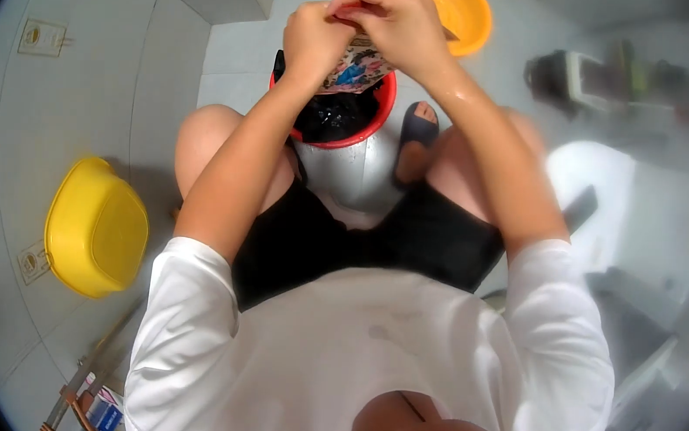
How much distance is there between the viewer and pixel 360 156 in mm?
876

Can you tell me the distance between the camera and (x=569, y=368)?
153 millimetres

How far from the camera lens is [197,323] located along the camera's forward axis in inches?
8.58

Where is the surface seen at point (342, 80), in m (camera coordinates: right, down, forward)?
(-0.006, -0.232, 0.424)

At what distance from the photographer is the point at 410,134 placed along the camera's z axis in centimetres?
75.5

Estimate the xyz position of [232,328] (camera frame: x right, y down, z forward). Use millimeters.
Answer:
(-117, 117, 245)

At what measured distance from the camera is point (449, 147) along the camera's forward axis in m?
0.395

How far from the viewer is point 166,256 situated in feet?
0.874

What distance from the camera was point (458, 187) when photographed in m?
0.385

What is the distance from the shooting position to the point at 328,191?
840 millimetres

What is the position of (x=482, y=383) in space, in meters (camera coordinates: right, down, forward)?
(0.123, 0.157, 0.187)

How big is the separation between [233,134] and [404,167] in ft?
1.844

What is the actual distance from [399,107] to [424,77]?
0.683 meters

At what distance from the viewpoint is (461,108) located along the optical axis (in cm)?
25.0

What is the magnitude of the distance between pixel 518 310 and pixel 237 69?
901mm
